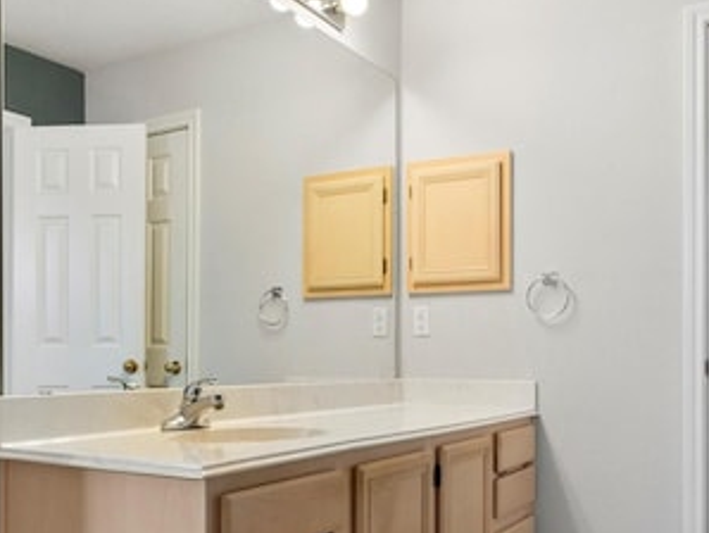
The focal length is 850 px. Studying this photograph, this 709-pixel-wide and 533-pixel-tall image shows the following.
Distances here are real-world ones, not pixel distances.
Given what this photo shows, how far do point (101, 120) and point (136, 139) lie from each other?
0.40 ft

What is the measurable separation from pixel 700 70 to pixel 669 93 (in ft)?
0.35

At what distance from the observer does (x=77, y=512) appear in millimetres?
1442

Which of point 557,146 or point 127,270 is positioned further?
point 557,146

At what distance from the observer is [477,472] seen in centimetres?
228

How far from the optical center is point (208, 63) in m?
2.27

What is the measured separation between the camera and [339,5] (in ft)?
9.09

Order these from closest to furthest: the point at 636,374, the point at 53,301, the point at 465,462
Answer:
the point at 53,301 < the point at 465,462 < the point at 636,374

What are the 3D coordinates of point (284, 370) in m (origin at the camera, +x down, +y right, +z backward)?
(0.30, -0.20, -2.43)

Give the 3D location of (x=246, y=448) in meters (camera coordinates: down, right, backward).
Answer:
(0.33, -0.20, -1.49)

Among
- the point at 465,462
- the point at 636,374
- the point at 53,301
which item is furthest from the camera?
the point at 636,374

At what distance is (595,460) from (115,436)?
64.7 inches

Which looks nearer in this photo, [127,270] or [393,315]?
[127,270]

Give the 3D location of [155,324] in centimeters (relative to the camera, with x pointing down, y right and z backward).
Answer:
(14, -47, -199)

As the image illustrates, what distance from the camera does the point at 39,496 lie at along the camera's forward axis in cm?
149

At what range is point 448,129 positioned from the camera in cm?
307

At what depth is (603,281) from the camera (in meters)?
2.76

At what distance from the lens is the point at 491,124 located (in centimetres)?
299

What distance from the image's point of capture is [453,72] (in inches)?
121

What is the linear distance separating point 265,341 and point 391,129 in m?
1.08

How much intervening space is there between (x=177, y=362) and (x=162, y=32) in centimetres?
80

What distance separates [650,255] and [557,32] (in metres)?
0.81

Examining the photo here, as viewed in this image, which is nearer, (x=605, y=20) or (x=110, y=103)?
(x=110, y=103)
